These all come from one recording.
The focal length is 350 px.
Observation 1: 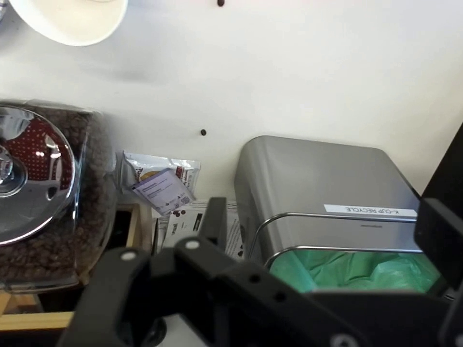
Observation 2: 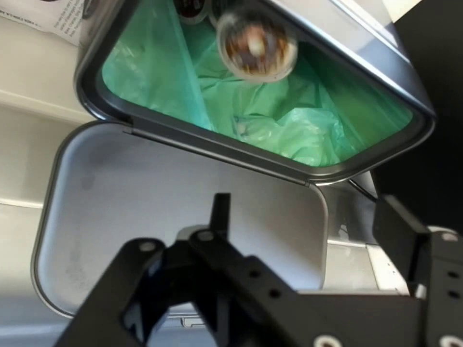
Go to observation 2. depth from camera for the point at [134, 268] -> About 10.2 centimeters.
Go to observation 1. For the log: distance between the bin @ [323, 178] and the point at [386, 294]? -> Estimated: 35.5 centimeters.
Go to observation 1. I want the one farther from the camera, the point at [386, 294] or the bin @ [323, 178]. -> I think the bin @ [323, 178].
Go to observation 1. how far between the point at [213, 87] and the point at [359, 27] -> About 19.6 centimeters apart.
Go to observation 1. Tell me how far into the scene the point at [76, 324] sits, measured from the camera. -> Somewhere near 8.4 centimeters.
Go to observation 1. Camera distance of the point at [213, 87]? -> I'd estimate 46.1 centimeters.
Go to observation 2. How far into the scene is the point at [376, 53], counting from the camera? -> The point at [376, 53] sits about 22.1 centimeters away.
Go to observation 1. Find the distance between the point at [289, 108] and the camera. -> It's roughly 48.8 centimeters from the lens.
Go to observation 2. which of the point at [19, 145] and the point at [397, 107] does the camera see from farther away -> Probably the point at [19, 145].
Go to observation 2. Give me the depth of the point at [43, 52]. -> I'd estimate 38.0 centimeters.
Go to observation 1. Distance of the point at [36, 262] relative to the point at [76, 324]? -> Just about 35.5 centimeters.
